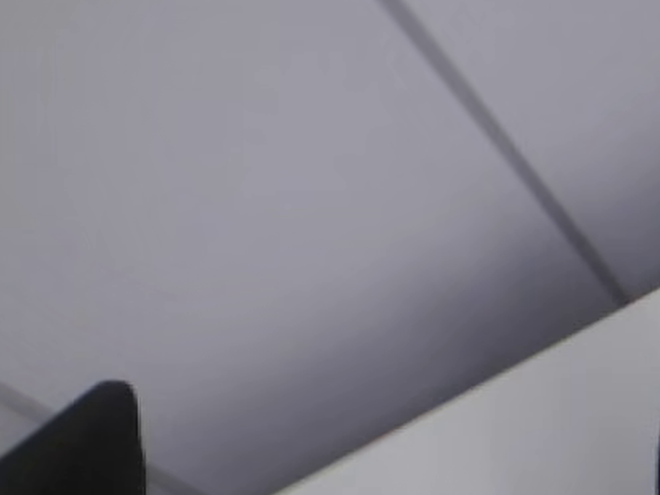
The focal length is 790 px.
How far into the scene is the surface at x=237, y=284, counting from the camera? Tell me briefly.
The depth is 55.4 cm.
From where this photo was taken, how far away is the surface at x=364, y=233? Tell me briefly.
Maybe 54.3 cm.
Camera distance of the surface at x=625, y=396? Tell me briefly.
Somewhere near 43.9 cm.
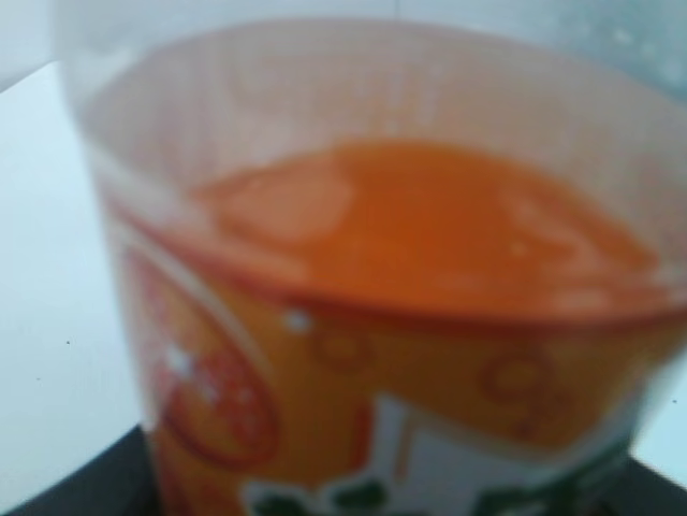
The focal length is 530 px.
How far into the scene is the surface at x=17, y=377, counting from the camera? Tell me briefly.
The depth is 19.8 cm.
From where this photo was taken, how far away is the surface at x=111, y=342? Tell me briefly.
Maybe 21.1 cm.
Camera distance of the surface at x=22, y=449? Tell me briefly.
Somewhere near 17.6 cm.
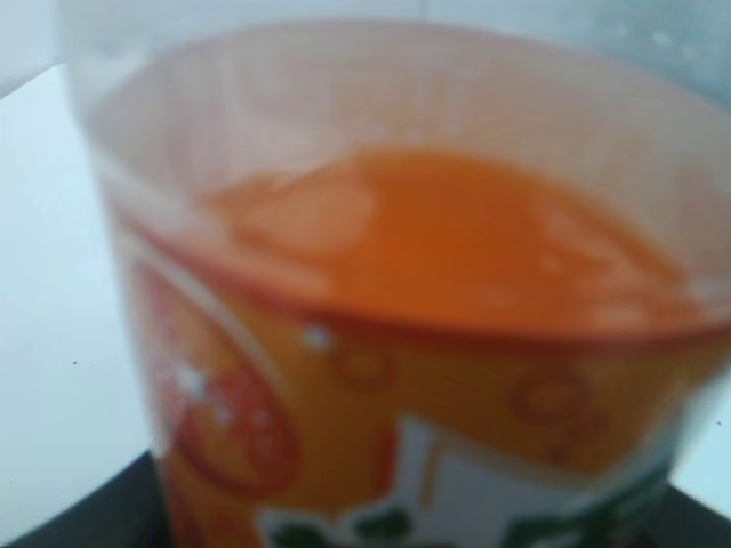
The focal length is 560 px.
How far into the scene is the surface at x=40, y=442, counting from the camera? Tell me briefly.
The depth is 18.6 cm.
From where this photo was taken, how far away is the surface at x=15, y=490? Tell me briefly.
Maybe 17.4 cm.
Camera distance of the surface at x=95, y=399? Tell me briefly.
Somewhere near 19.9 cm.
